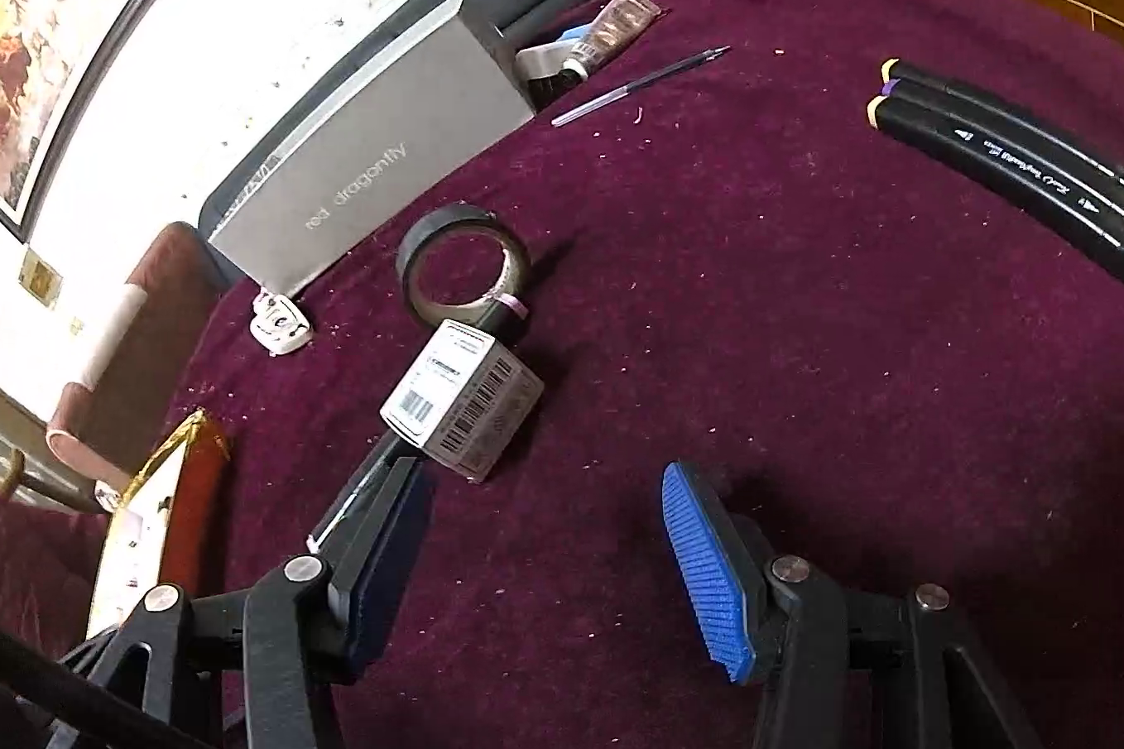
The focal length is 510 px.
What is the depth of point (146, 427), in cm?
113.1
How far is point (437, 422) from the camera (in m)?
0.168
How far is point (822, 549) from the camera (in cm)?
10.7
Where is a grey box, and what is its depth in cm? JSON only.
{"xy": [371, 156], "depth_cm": 34.6}
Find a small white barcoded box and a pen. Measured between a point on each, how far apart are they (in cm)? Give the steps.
Small white barcoded box: pixel (460, 408), depth ~ 17.2 cm
Pen: pixel (639, 84), depth ~ 28.8 cm
Offset across the image ~ 20.5 cm
Depth offset = 28.8 - 17.2 = 11.6 cm
Total distance = sqrt(offset across the image**2 + depth offset**2) = sqrt(20.5**2 + 11.6**2) = 23.6 cm
